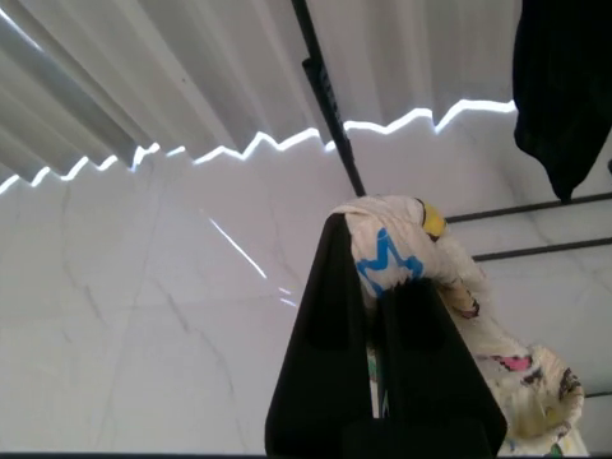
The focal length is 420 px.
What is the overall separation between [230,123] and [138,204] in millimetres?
492

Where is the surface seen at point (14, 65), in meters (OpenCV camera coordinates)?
(-0.970, -0.547, 1.414)

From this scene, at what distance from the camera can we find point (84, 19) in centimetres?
127.1

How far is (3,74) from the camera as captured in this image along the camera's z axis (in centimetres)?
146.1

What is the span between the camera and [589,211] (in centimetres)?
115.1

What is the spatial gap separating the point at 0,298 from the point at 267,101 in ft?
4.199

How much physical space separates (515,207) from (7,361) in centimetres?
178.1

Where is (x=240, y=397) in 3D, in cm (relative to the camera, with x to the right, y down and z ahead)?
(-18.4, 47.6, 117.5)

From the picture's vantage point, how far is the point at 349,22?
1260mm

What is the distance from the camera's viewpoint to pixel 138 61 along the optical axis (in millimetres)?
1397

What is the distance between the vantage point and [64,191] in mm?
1837

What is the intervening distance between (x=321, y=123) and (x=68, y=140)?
1058 mm

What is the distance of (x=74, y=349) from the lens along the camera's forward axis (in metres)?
1.425

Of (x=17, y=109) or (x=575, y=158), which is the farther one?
(x=17, y=109)

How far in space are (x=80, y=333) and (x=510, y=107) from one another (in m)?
1.671

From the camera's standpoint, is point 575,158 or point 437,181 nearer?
point 575,158

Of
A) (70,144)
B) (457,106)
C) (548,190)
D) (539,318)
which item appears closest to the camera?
(539,318)

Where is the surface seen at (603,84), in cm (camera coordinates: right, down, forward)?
(40.2, -19.5, 53.8)

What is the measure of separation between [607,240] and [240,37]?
4.035 ft

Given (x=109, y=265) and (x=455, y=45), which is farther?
(x=109, y=265)

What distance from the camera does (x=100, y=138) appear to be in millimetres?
1712

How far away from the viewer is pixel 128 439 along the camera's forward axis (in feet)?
3.979

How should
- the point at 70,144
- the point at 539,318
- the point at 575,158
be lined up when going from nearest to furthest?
the point at 575,158 → the point at 539,318 → the point at 70,144
